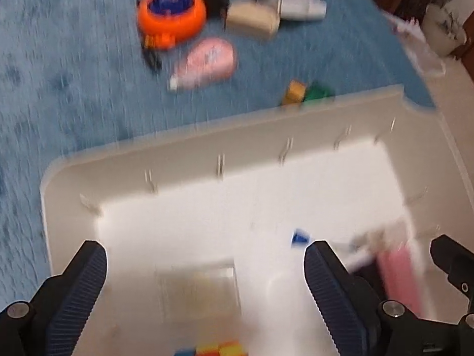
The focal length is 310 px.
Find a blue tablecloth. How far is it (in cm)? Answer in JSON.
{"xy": [24, 88], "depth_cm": 31.1}
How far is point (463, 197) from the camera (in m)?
0.19
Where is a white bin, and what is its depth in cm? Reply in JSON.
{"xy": [70, 180], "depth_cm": 20.4}
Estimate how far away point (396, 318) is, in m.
0.06
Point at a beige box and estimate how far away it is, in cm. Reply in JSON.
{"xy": [252, 20], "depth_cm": 31.7}
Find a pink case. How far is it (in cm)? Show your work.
Pixel: (207, 60)
Edge pixels: (173, 72), (236, 52)
Apparent span = sqrt((236 - 173)**2 + (72 - 52)**2) = 66 px
Actual span ~ 6.8 cm
Depth = focal length * actual span / apparent span = 310 * 6.8 / 66 = 31.9 cm
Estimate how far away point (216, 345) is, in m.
0.22
